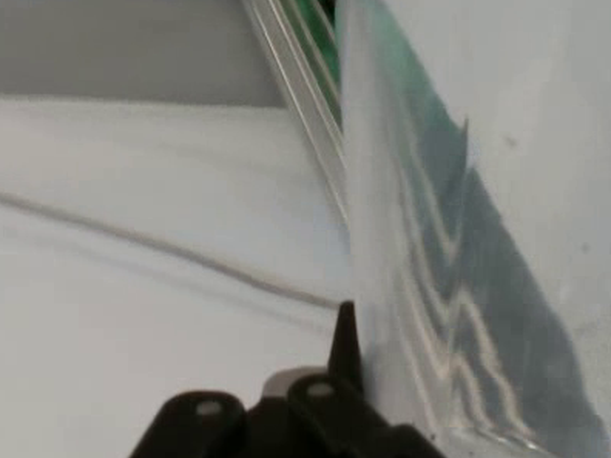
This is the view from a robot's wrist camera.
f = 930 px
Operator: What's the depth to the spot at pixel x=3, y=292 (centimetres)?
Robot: 71.5 centimetres.
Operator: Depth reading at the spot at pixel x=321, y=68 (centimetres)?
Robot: 91.3 centimetres.
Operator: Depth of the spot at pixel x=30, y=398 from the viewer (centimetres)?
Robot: 66.3 centimetres.
